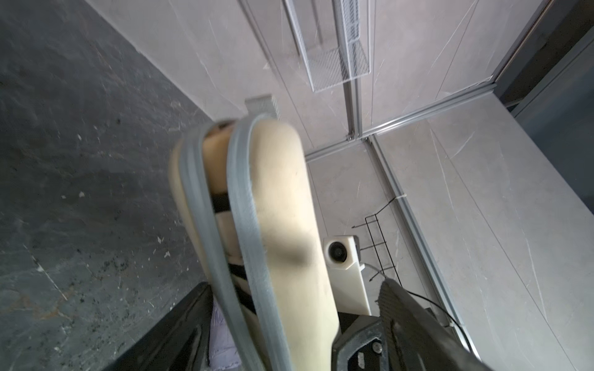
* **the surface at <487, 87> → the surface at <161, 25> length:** 105.5 cm
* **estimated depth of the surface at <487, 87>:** 78.3 cm
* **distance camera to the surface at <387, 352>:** 8.5 cm
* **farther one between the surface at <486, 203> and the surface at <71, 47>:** the surface at <486, 203>
